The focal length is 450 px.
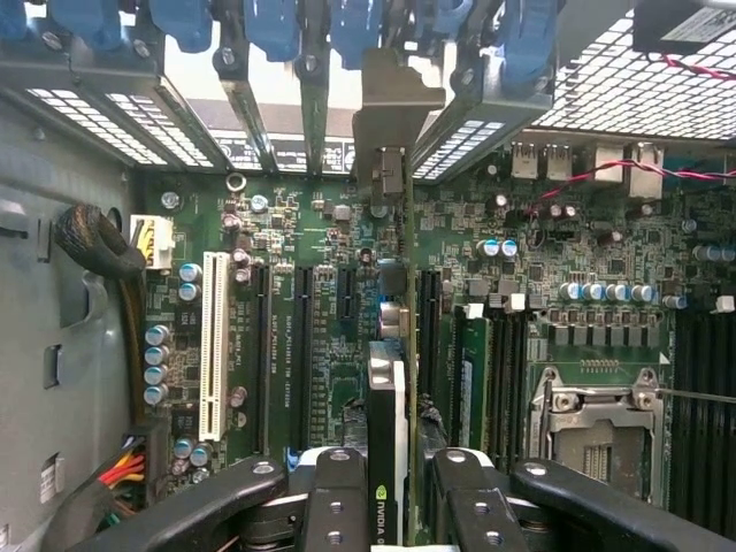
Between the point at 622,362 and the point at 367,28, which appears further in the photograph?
the point at 622,362

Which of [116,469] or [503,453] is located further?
[503,453]

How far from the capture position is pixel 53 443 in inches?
6.12

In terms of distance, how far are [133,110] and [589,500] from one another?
0.508 ft

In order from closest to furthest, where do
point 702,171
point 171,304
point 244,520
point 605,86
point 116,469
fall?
point 244,520
point 605,86
point 116,469
point 171,304
point 702,171

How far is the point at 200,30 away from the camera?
10.3 cm

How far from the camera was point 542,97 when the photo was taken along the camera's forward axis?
0.397 feet

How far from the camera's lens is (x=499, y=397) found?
0.230m

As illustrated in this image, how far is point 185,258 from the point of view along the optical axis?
8.48 inches

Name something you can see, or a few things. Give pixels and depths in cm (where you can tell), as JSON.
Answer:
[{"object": "processor socket", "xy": [592, 431], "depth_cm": 23.6}, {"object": "gpu", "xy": [389, 431]}, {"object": "motherboard", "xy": [298, 312], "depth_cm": 21.8}]

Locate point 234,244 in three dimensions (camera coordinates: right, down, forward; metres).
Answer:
(-0.064, -0.018, 0.218)

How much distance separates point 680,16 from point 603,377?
0.192m

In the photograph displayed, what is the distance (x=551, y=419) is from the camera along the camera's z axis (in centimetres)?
23.2

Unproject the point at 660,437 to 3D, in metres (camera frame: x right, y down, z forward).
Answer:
(0.158, 0.084, 0.241)

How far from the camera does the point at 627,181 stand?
210 mm

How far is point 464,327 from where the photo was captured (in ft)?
0.724

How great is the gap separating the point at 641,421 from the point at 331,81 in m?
0.233

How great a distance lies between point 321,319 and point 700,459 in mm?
220
